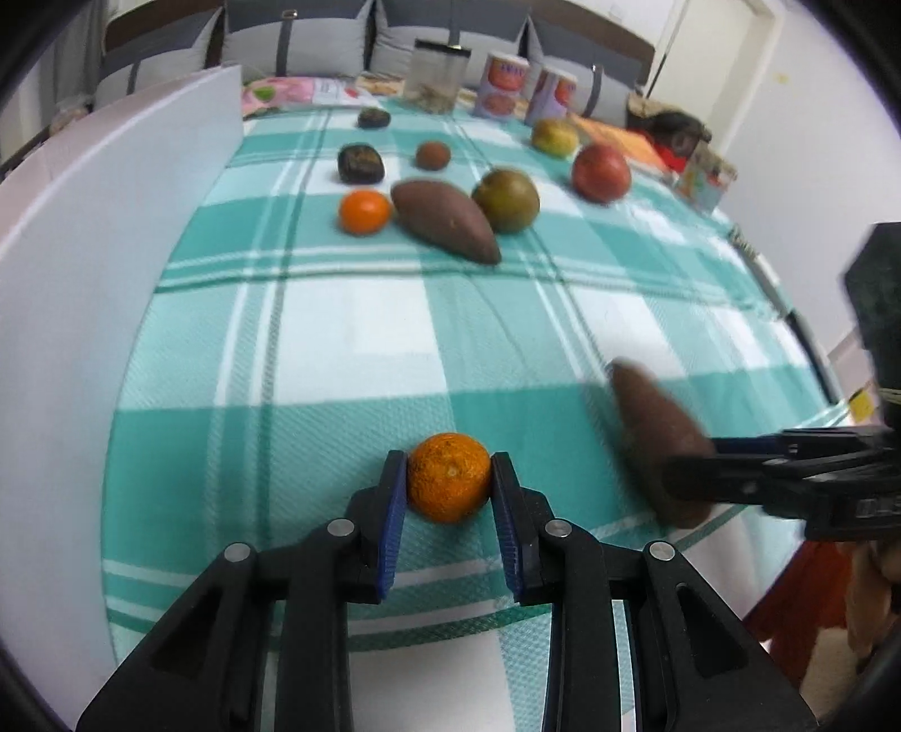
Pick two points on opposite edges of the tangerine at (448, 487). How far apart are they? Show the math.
Physical span ≈ 3.3 cm
Edge pixels: (447, 524), (450, 432)
Span in the image = √((450 − 447)² + (524 − 432)²) = 92 px
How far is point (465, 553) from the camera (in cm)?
11.6
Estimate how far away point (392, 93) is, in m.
0.739
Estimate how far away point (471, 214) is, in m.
0.195
